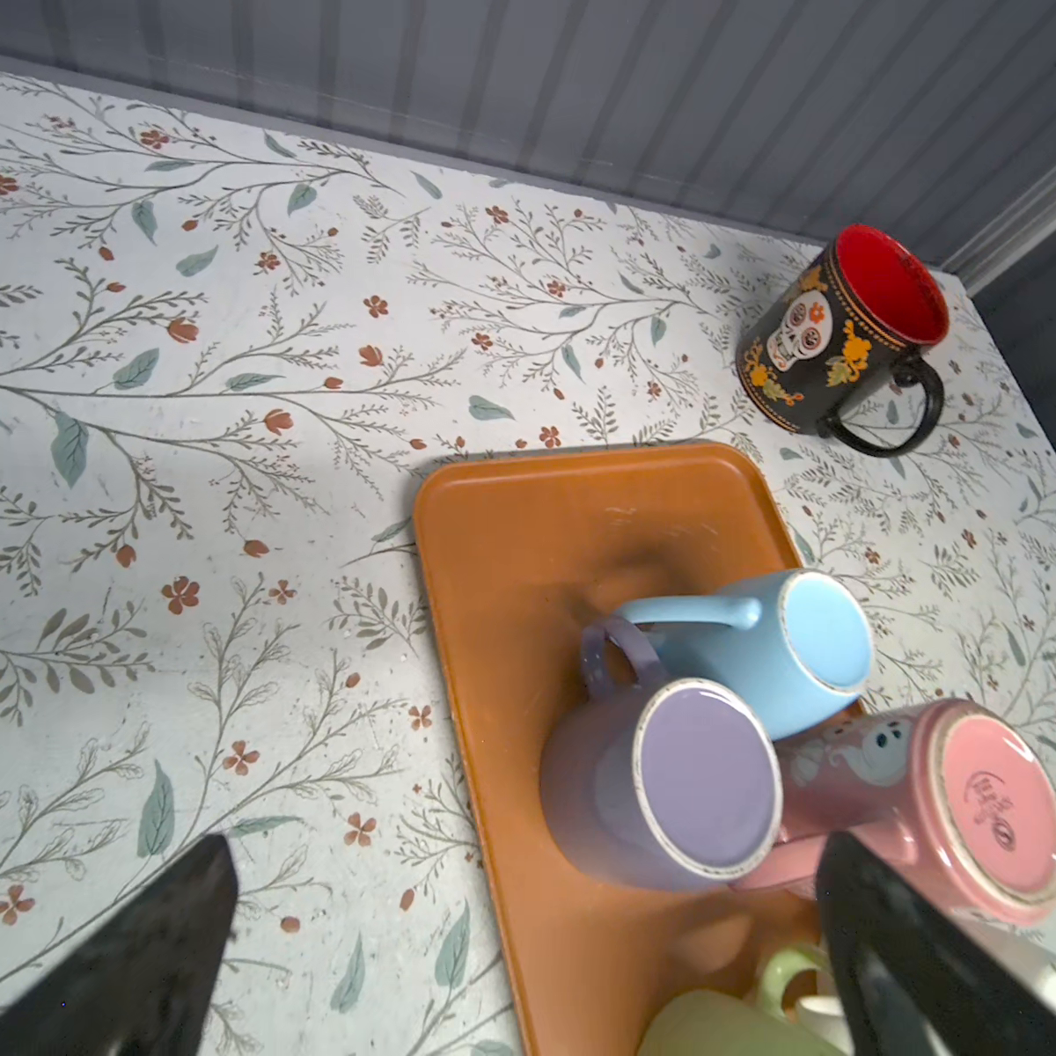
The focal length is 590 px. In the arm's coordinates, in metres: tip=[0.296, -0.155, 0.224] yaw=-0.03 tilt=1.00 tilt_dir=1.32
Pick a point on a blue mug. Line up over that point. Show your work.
Blue mug: at (773, 635)
Where the gripper would land: (370, 874)
Gap right in the picture ≈ 0.159 m
Gap up in the picture ≈ 0.088 m
Picture right, in the arm's axes = (cos(yaw), sin(yaw)) = (cos(-0.03), sin(-0.03)) = (1.000, -0.030)
Picture up, in the arm's axes = (-sin(yaw), cos(yaw)) = (0.030, 1.000)
Move = gap right * picture right + gap up * picture up = 0.159 * (1.000, -0.030) + 0.088 * (0.030, 1.000) = (0.162, 0.083) m
New position = tip + move = (0.296, -0.155) + (0.162, 0.083) = (0.458, -0.072) m
Length of the move = sqrt(0.162^2 + 0.083^2) = 0.182 m
Already lined up (within 0.02 m)? 0.182 >= 0.02, so no
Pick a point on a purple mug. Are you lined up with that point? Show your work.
Purple mug: at (662, 782)
Where the gripper would land: (370, 874)
Gap right in the picture ≈ 0.103 m
Gap up in the picture ≈ 0.029 m
Picture right, in the arm's axes = (cos(yaw), sin(yaw)) = (cos(-0.03), sin(-0.03)) = (1.000, -0.030)
Picture up, in the arm's axes = (-sin(yaw), cos(yaw)) = (0.030, 1.000)
Move = gap right * picture right + gap up * picture up = 0.103 * (1.000, -0.030) + 0.029 * (0.030, 1.000) = (0.104, 0.026) m
New position = tip + move = (0.296, -0.155) + (0.104, 0.026) = (0.400, -0.129) m
Length of the move = sqrt(0.104^2 + 0.026^2) = 0.107 m
Lined up (within 0.02 m)? 0.107 >= 0.02, so no
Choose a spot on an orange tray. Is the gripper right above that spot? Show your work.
Orange tray: at (551, 537)
Where the gripper would land: (370, 874)
Gap right in the picture ≈ 0.091 m
Gap up in the picture ≈ 0.172 m
Picture right, in the arm's axes = (cos(yaw), sin(yaw)) = (cos(-0.03), sin(-0.03)) = (1.000, -0.030)
Picture up, in the arm's axes = (-sin(yaw), cos(yaw)) = (0.030, 1.000)
Move = gap right * picture right + gap up * picture up = 0.091 * (1.000, -0.030) + 0.172 * (0.030, 1.000) = (0.096, 0.169) m
New position = tip + move = (0.296, -0.155) + (0.096, 0.169) = (0.392, 0.014) m
Length of the move = sqrt(0.096^2 + 0.169^2) = 0.194 m
Lined up (within 0.02 m)? 0.194 >= 0.02, so no
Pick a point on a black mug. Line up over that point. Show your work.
Black mug: at (855, 320)
Where the gripper would land: (370, 874)
Gap right in the picture ≈ 0.281 m
Gap up in the picture ≈ 0.310 m
Picture right, in the arm's axes = (cos(yaw), sin(yaw)) = (cos(-0.03), sin(-0.03)) = (1.000, -0.030)
Picture up, in the arm's axes = (-sin(yaw), cos(yaw)) = (0.030, 1.000)
Move = gap right * picture right + gap up * picture up = 0.281 * (1.000, -0.030) + 0.310 * (0.030, 1.000) = (0.290, 0.302) m
New position = tip + move = (0.296, -0.155) + (0.290, 0.302) = (0.586, 0.147) m
Length of the move = sqrt(0.290^2 + 0.302^2) = 0.419 m
Already lined up (within 0.02 m)? 0.419 >= 0.02, so no
